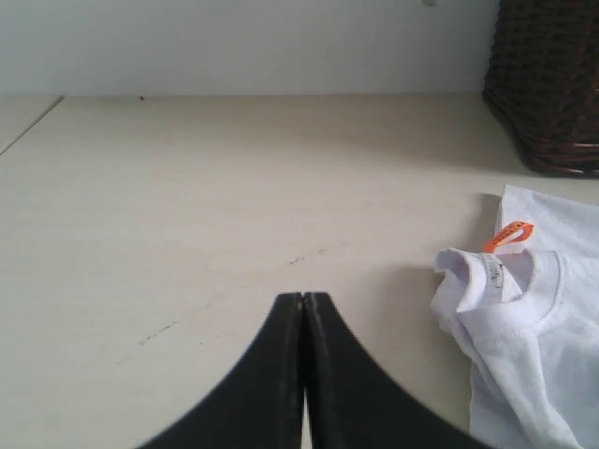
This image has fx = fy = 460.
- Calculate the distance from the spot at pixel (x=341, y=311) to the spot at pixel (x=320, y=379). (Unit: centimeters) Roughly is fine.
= 27
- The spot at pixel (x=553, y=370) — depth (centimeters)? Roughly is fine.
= 29
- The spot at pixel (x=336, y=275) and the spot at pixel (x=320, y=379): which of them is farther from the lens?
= spot at pixel (x=336, y=275)
